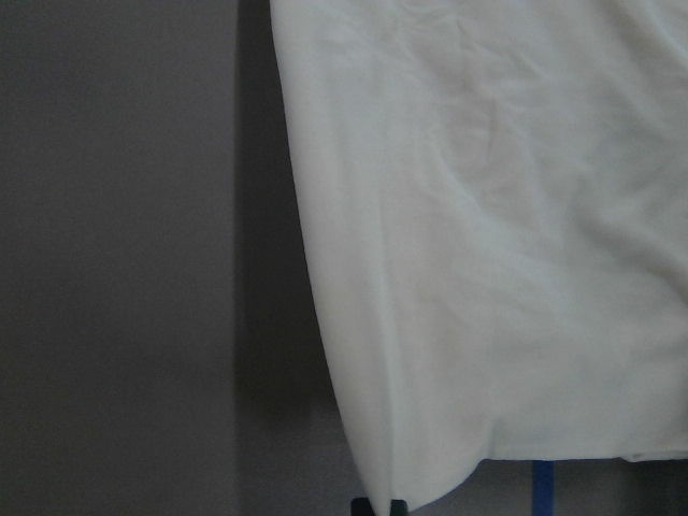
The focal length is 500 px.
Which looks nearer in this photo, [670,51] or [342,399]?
[342,399]

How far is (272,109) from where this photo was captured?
200 mm

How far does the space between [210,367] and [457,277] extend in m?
0.102

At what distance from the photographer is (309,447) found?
0.630ft

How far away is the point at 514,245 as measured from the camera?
0.694ft

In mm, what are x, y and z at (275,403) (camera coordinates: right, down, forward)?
(-26, 54, 190)

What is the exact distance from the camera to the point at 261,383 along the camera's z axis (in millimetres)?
189

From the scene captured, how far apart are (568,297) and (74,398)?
198 mm

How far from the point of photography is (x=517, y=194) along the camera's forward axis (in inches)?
8.47

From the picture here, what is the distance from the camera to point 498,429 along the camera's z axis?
0.646 ft

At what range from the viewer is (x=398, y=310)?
19.0 centimetres

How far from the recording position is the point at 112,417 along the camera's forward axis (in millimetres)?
176

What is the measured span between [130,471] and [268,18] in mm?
180

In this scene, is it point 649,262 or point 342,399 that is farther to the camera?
point 649,262

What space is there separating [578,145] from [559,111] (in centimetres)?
1.8

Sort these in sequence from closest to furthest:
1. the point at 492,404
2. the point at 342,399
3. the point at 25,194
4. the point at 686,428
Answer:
the point at 342,399, the point at 25,194, the point at 492,404, the point at 686,428

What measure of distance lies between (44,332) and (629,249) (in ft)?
0.806

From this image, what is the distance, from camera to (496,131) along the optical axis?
0.705 feet

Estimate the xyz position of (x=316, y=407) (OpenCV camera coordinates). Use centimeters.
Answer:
(-1.1, 5.7, 19.4)

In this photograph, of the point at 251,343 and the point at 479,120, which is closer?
the point at 251,343

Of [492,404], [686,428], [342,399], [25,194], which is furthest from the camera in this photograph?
[686,428]

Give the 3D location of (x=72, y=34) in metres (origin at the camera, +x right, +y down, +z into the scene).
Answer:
(-0.100, -0.083, 0.184)
